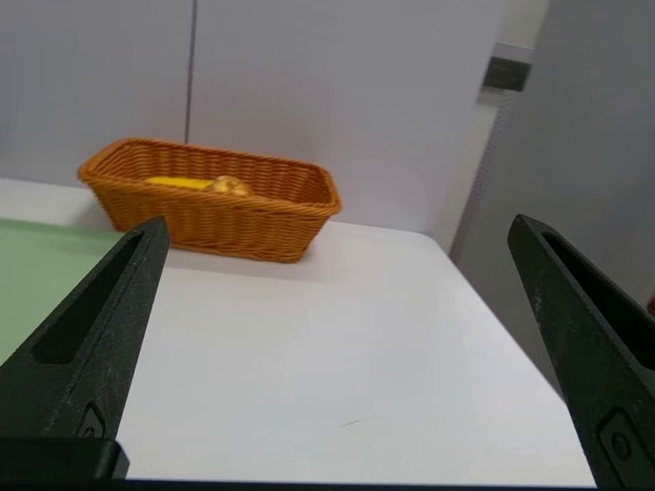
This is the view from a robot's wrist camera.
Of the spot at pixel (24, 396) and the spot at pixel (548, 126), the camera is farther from the spot at pixel (548, 126).
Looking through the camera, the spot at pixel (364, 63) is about 602 millimeters away.
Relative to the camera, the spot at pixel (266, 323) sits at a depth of 416 millimeters.
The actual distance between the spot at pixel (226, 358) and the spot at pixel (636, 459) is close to 323 millimeters.
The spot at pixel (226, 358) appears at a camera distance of 361 millimeters.
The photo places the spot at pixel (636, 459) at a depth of 72 millimeters.
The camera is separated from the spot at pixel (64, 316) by 78 millimeters.
